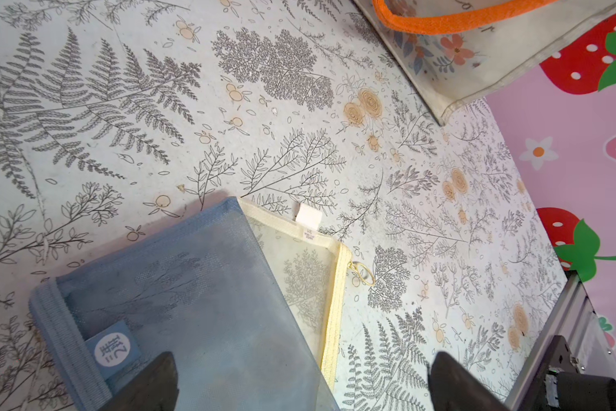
gap between jaw tips and the orange handle?
(A) 209 millimeters (B) 319 millimeters (C) 89 millimeters (D) 137 millimeters
B
Does the small round label lie on the left-hand or right-hand side of the gripper?
(A) left (B) right
A
How far forward along the gripper's pointing direction does the small round label sit relative to the gripper's fingertips?
(A) 78 millimeters (B) 50 millimeters (C) 32 millimeters
C
